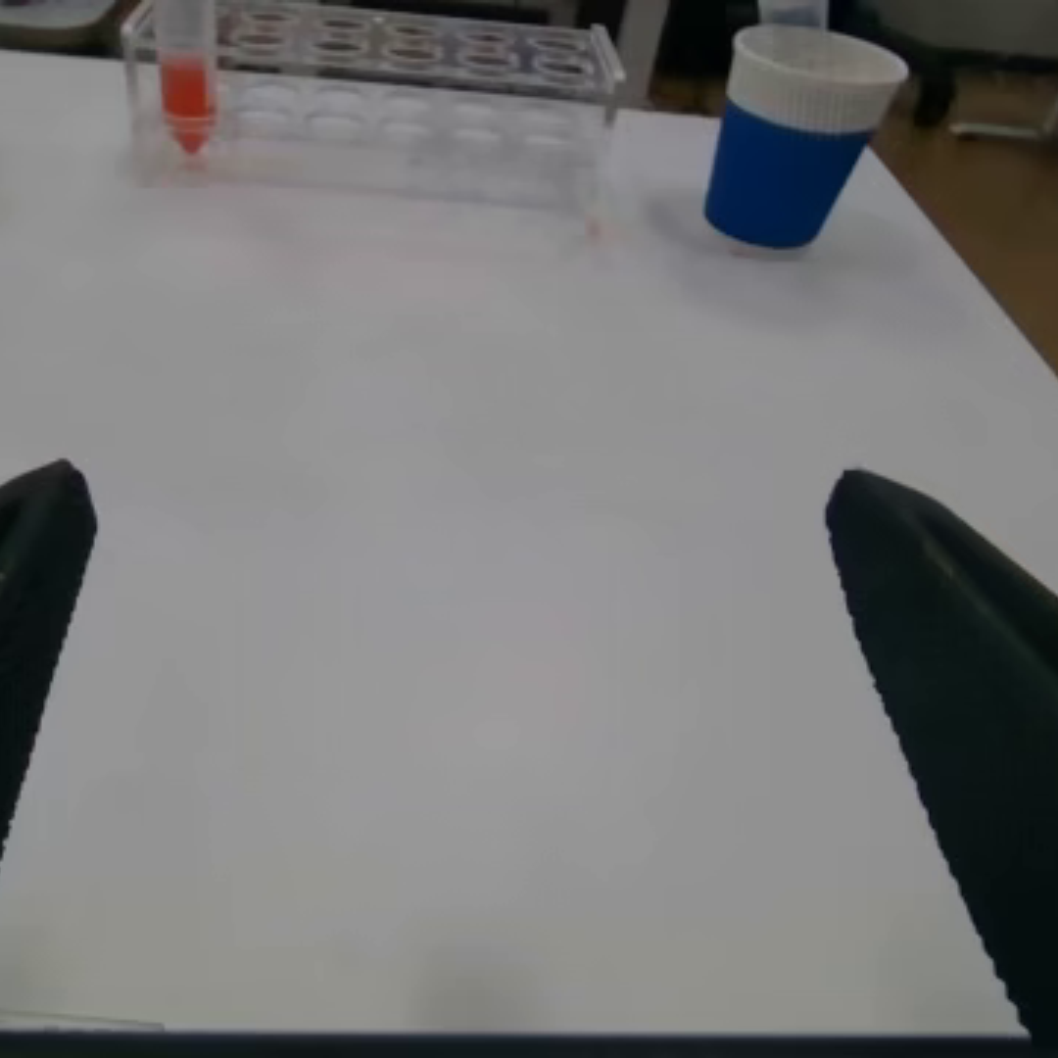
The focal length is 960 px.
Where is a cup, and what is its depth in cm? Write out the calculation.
Position in the image: (818, 77)
Endpoints: (722, 126), (858, 151)
Size in the image = sqrt((858 - 722)^2 + (151 - 126)^2) = 138 px
Physical size: about 6.3 cm
Depth = focal length * physical size / size in the image = 960 * 6.3 / 138 = 43.8 cm
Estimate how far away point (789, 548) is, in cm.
33.0
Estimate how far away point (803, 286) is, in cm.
46.6
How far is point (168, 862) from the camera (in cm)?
23.2
